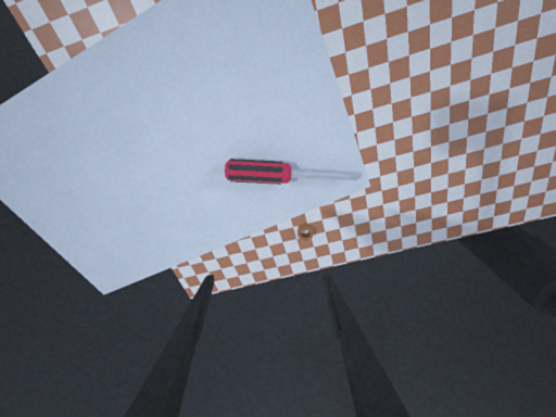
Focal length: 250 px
<question>Along the viewing direction, how far away is the screwdriver @ x=275, y=172 in m?</question>
<answer>Its depth is about 0.276 m.</answer>
<question>Compute the depth of the nut @ x=307, y=235 in camera coordinates. Give it in m.</question>
<answer>It's roughly 0.337 m from the lens.</answer>
<question>Depth estimate for the spot at x=97, y=307, please. Give it in m.</question>
<answer>1.366 m from the camera.</answer>
<question>The spot at x=277, y=212 or the spot at x=365, y=363, farther from camera?</question>
<answer>I think the spot at x=277, y=212.</answer>
<question>Which is closer to the camera if you compare the spot at x=490, y=185 and the spot at x=9, y=324?</question>
<answer>Going with the spot at x=490, y=185.</answer>
<question>How far from the camera would you say the spot at x=244, y=303 is in m?</question>
<answer>About 1.363 m from the camera.</answer>
<question>What's the depth to the spot at x=289, y=152 in m?</question>
<answer>0.290 m from the camera.</answer>
